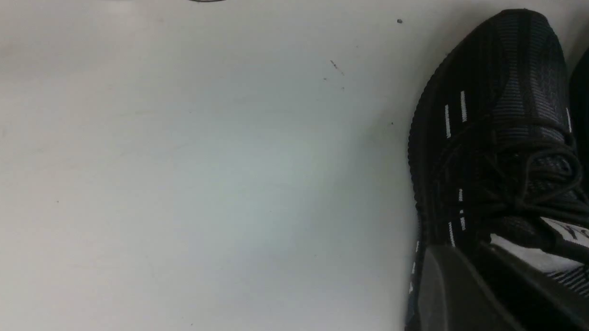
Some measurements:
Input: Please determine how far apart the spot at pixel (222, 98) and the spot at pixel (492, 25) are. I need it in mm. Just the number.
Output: 202
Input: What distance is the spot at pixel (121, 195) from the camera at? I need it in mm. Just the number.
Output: 304
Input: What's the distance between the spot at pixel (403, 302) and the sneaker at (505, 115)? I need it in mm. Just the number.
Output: 143
